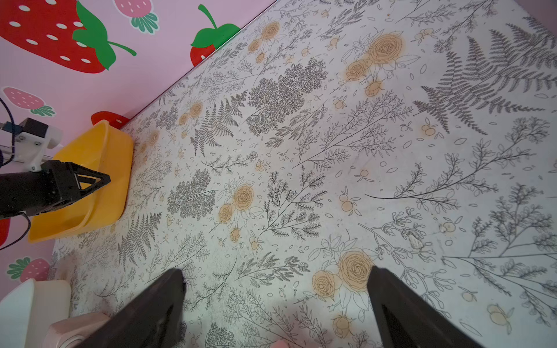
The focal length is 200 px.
the pink sharpener near (68, 331) camera distance:
33.5 centimeters.
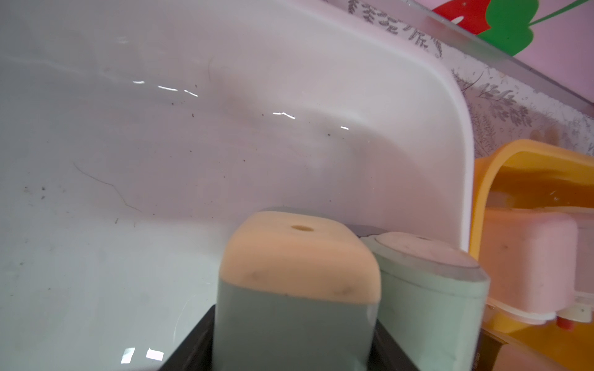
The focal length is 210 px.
the spot at pixel (166, 202) camera distance:
13.1 centimeters.
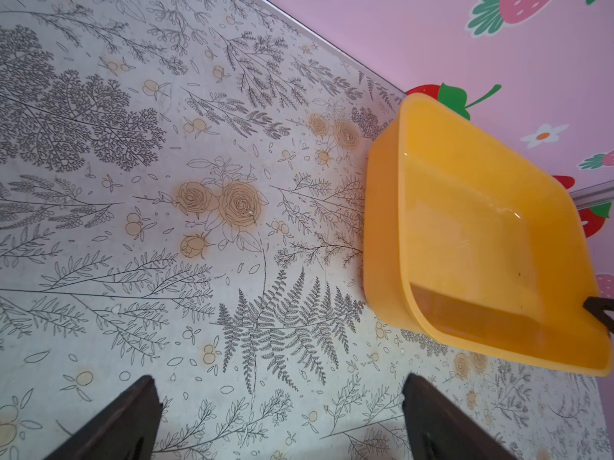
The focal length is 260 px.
the spot at pixel (284, 395) camera distance:
21.2 centimeters.
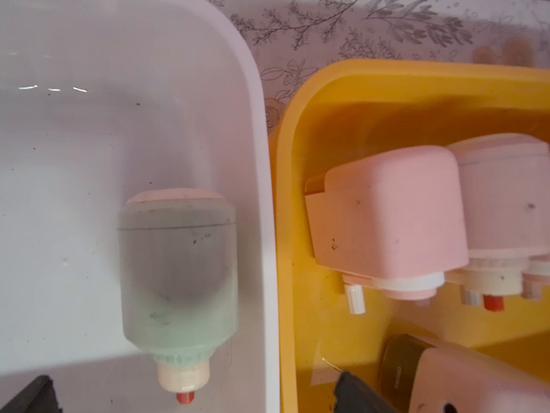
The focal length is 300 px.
the mint green sharpener near (179, 280) camera distance:
11.2 centimeters.
